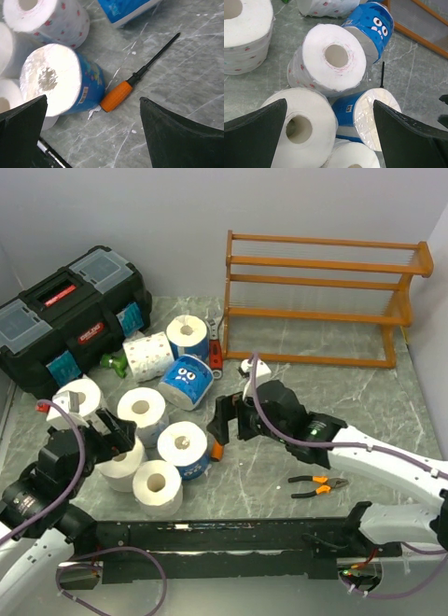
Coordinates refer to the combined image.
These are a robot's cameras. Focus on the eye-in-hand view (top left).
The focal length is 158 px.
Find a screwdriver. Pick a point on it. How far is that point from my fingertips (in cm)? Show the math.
Where the fingertips would meet: pixel (92, 99), depth ≈ 14.9 cm
Screwdriver: pixel (121, 95), depth ≈ 27.2 cm
Ahead = object depth - fingertip depth = 27.2 - 14.9 = 12.3 cm
Right of the fingertips ≈ 4.6 cm
Down from the fingertips ≈ 0.8 cm
Total distance = sqrt(ahead^2 + right^2 + down^2) = sqrt(12.3^2 + 4.6^2 + 0.8^2) = 13.2 cm
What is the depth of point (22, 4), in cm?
25.4
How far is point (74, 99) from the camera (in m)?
0.21
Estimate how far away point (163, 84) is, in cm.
27.1
